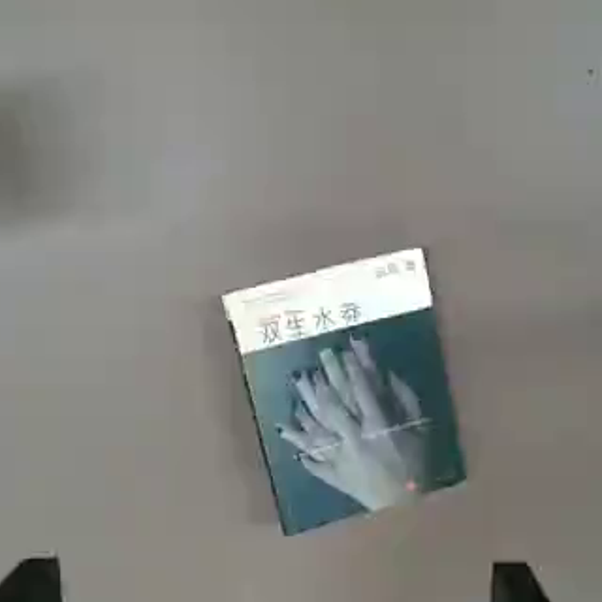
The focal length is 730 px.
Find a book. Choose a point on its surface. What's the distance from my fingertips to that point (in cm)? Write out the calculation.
Where the fingertips would meet: pixel (280, 572), depth ~ 15.6 cm
Book: pixel (339, 343), depth ~ 59.8 cm
Ahead = object depth - fingertip depth = 59.8 - 15.6 = 44.2 cm
Right of the fingertips ~ 2.5 cm
Down from the fingertips ~ -4.5 cm
Total distance = sqrt(ahead**2 + right**2 + down**2) = sqrt(44.2**2 + 2.5**2 + (-4.5)**2) = 44.5 cm
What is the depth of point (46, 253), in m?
0.608
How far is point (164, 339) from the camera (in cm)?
62.4
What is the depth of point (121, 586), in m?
0.669
